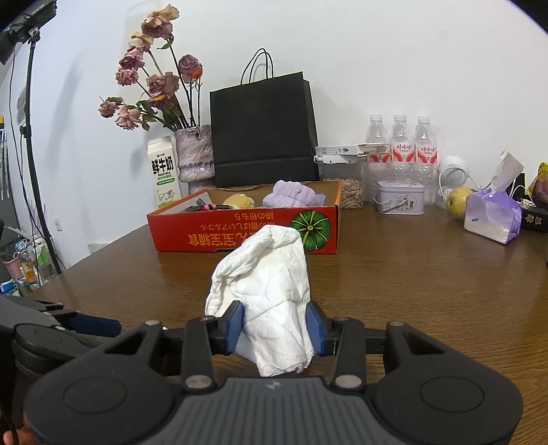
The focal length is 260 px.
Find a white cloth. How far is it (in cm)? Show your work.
Pixel: (263, 274)
Edge pixels: (205, 304), (309, 298)
Apparent size = sqrt((309 - 205)^2 + (304 - 298)^2) = 104 px
Physical size ≈ 6.7 cm
Distance from the camera = focal length * physical size / apparent size = 260 * 6.7 / 104 = 16.8 cm
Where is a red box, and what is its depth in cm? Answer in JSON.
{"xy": [175, 230], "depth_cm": 41.0}
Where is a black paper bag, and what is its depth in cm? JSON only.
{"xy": [263, 124], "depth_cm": 54.1}
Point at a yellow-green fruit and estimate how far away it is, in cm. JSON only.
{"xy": [455, 203], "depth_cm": 41.5}
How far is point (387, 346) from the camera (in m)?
0.08
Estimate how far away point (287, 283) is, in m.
0.15
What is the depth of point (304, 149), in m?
0.53
